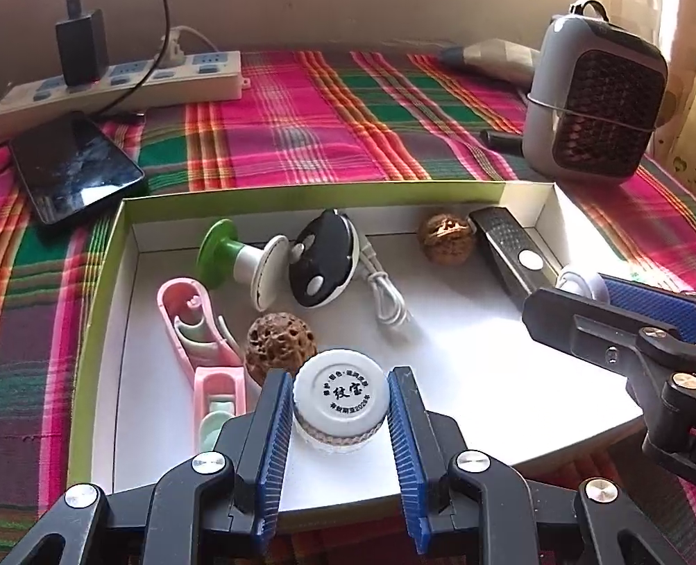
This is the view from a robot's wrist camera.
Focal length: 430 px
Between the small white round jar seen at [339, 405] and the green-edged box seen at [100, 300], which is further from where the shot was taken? The green-edged box
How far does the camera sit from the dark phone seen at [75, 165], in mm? 243 mm
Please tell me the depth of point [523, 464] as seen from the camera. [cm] 11.8 cm
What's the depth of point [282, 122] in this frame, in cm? 32.2 cm
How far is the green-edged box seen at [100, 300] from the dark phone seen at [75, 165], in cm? 15.9 cm
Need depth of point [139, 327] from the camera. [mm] 175 mm
